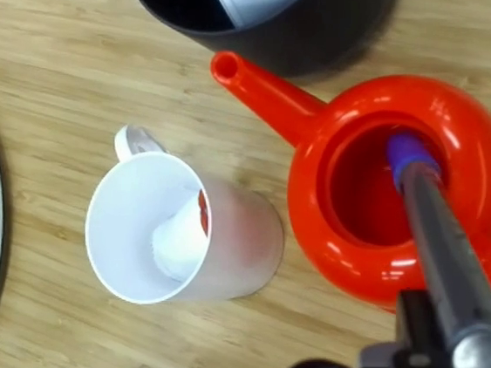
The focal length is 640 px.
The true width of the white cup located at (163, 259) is 2.7 in.
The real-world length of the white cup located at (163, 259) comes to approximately 3.8 in.
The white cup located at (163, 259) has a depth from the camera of 13.1 in.
